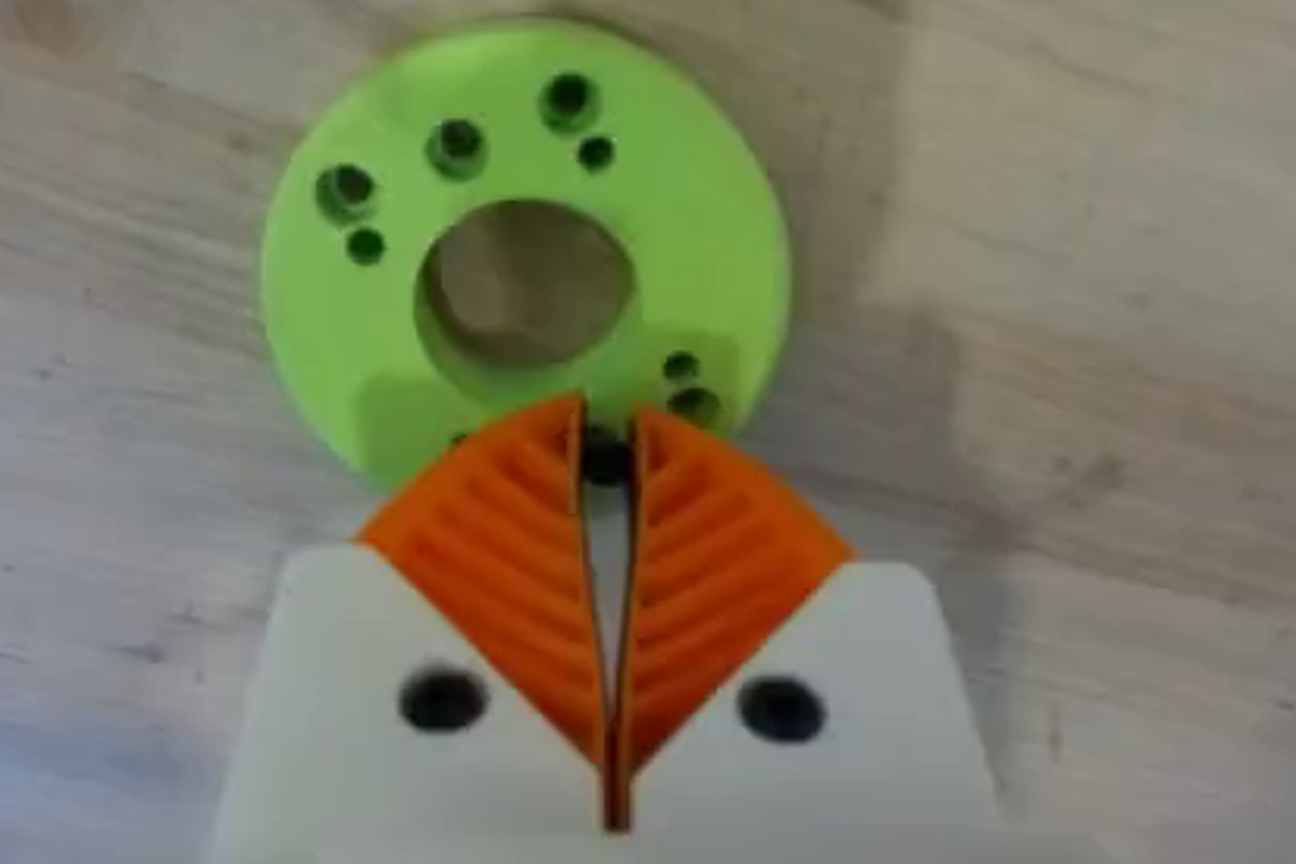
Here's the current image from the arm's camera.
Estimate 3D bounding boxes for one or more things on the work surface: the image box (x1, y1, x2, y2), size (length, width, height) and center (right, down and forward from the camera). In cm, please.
- green round disc: [263, 19, 789, 488]; [8.7, 7.2, 2.1]; [-2.2, -3.4, 19.9] cm

